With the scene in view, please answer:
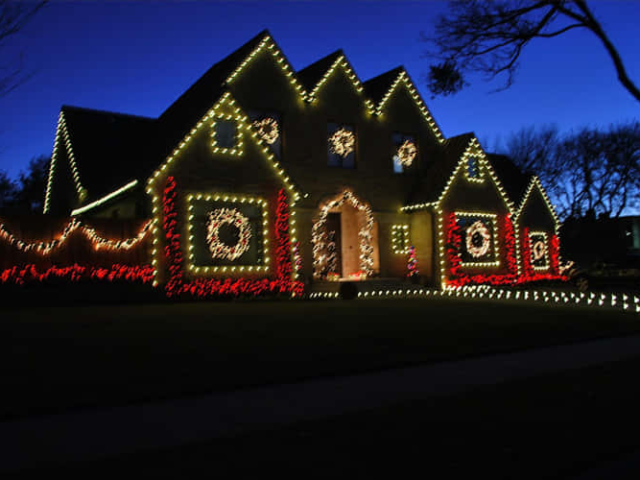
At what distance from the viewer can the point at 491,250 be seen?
993 inches

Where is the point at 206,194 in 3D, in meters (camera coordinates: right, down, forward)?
(-3.50, -1.41, 17.33)

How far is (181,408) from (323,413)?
1594mm

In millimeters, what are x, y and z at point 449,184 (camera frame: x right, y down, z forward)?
(5316, -2266, 22980)

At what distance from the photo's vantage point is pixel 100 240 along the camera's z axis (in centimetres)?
1579

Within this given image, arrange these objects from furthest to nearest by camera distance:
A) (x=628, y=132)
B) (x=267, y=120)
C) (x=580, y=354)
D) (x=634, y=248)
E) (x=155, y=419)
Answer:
(x=634, y=248) > (x=628, y=132) > (x=267, y=120) > (x=580, y=354) > (x=155, y=419)

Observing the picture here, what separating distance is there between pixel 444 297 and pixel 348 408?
1388 centimetres

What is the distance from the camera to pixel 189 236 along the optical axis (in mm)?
17081

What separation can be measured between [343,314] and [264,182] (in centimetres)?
642

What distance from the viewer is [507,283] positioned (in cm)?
2506

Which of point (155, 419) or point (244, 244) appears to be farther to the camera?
point (244, 244)

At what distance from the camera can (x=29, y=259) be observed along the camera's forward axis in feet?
49.0

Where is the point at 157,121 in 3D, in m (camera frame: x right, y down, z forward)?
(-7.09, -5.18, 24.47)

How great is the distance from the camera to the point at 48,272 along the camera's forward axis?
595 inches

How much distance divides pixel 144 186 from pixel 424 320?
9.16 meters

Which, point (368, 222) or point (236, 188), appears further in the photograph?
point (368, 222)

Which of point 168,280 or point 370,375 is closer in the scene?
point 370,375

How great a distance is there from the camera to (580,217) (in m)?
46.1

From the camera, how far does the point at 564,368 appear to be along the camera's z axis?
838cm

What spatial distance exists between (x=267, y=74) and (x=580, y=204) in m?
34.7

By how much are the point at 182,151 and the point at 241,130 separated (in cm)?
206

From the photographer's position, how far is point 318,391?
7004 mm

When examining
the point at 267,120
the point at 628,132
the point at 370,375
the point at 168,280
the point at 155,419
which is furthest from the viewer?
the point at 628,132
